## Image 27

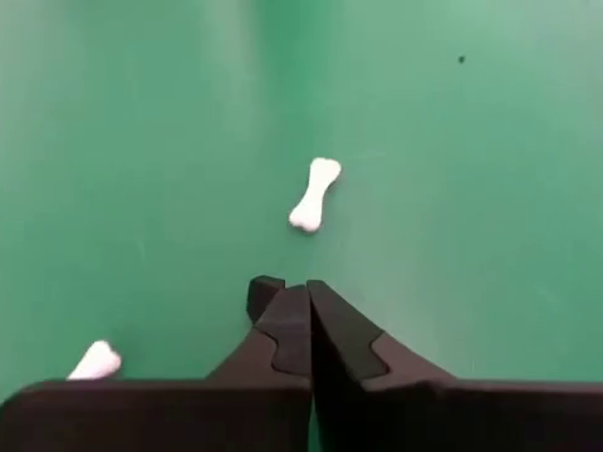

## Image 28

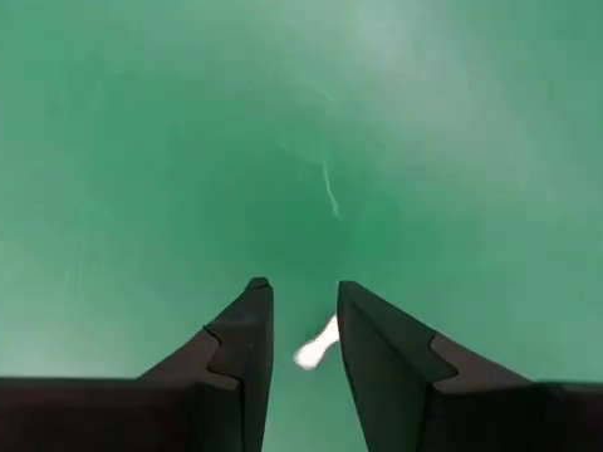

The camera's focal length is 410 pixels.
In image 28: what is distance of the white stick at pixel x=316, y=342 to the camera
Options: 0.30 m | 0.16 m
0.16 m

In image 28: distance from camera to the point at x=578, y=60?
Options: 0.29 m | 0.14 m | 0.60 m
0.14 m

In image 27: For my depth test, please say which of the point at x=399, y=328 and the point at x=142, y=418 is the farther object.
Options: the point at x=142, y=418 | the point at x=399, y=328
the point at x=399, y=328

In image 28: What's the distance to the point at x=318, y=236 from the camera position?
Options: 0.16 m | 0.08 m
0.16 m

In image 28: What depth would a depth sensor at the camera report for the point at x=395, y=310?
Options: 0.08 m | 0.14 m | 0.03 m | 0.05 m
0.08 m

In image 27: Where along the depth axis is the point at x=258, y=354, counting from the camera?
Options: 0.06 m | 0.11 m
0.06 m

